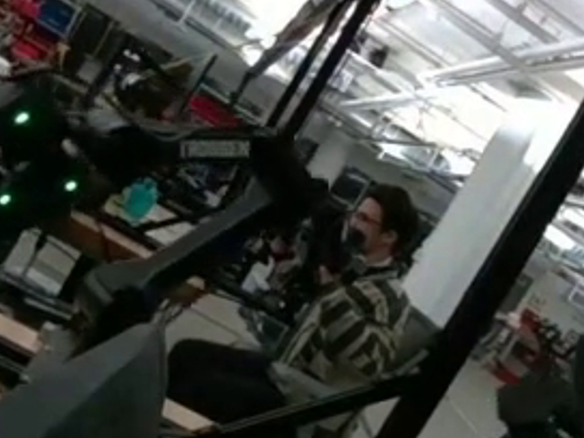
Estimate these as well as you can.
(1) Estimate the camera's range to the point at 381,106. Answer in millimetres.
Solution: 5400 millimetres
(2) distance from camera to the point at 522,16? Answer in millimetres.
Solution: 4663 millimetres
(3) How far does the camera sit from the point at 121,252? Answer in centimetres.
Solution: 178.8 centimetres
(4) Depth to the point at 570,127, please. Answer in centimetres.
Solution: 80.9 centimetres
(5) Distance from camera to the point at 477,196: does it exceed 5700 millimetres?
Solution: Nope
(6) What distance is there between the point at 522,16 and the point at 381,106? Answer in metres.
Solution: 1.237 metres
